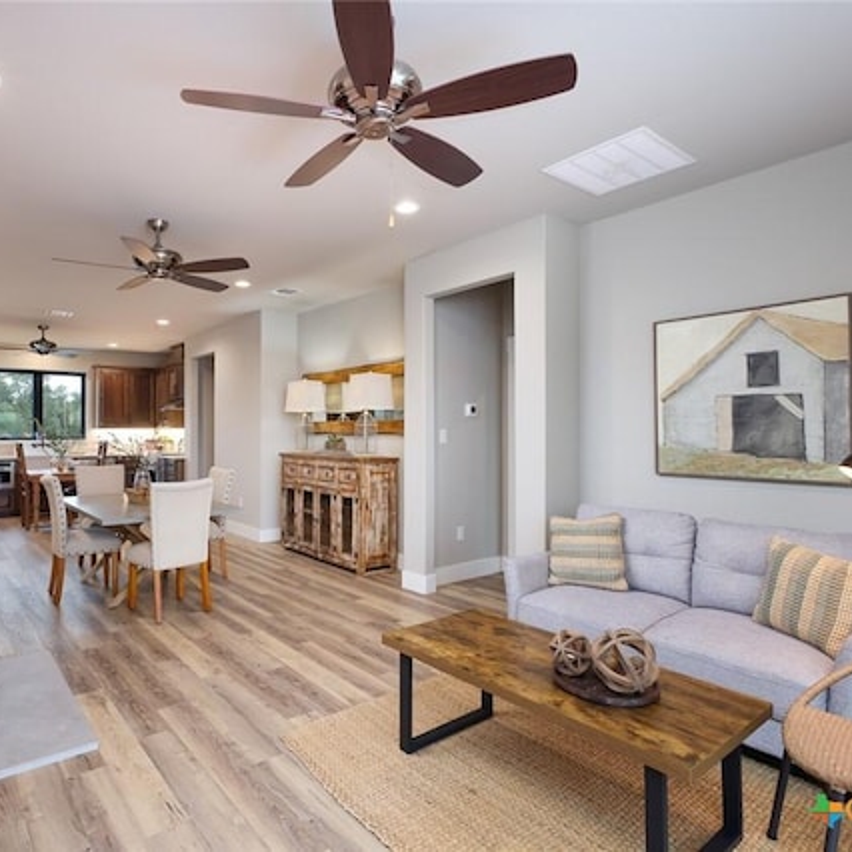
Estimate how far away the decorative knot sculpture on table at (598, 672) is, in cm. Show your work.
Opposite edges: (552, 668), (659, 668)
Actual size ≈ 34.0 cm
Size in the image = 659 - 552 = 107 px
Focal length ≈ 580 px
Distance = focal length × actual size / size in the image = 580 × 34.0 / 107 = 184.3 cm
